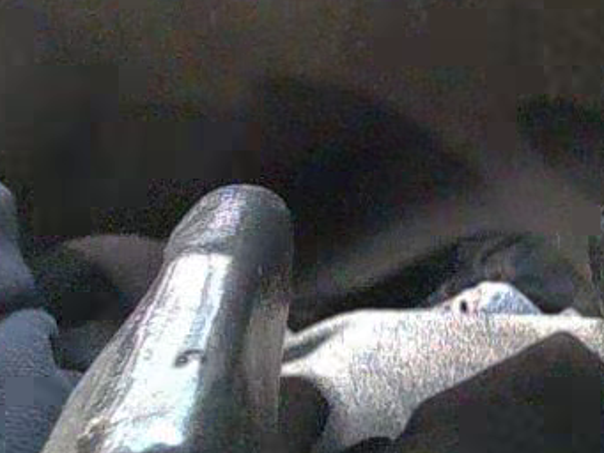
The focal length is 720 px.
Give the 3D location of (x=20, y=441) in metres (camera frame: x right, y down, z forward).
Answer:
(-0.041, 0.031, 0.115)

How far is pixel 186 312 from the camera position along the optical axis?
0.069 m

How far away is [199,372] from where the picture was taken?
6.7 centimetres

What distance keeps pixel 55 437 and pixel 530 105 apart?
0.125 m

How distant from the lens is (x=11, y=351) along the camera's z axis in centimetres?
12.7

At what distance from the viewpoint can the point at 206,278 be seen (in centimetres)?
7.2

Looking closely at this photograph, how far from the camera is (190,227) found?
81 mm

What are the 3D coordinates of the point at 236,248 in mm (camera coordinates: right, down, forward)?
(-7, 2, 77)

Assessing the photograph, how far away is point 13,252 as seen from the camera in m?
0.161

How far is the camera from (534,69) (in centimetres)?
14.3

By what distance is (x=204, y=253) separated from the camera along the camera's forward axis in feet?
0.244

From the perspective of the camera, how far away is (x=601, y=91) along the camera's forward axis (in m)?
0.131

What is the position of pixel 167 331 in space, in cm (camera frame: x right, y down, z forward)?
(-1.2, 0.9, 6.7)
